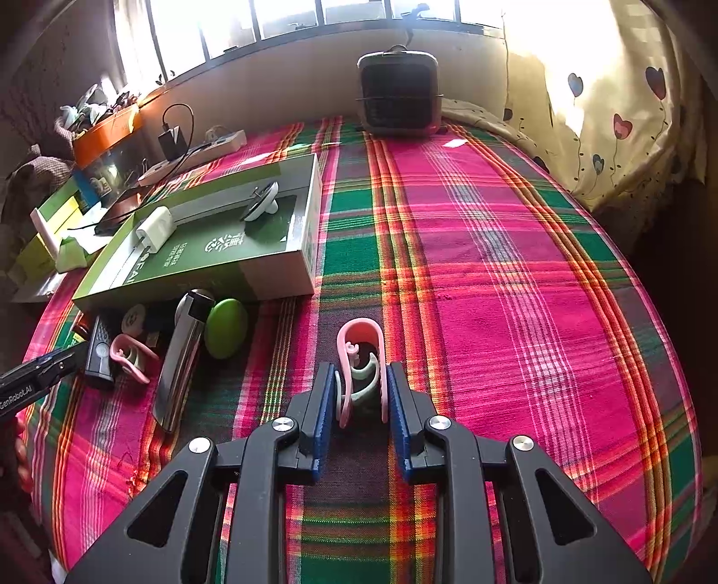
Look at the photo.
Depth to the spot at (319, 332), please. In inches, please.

around 5.9 inches

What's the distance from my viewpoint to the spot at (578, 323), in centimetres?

around 12.9 centimetres

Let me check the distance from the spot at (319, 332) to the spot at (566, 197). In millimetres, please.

around 287 millimetres

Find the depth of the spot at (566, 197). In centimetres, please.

around 21.9 centimetres

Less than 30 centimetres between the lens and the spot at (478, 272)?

yes

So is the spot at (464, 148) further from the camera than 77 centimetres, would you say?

no

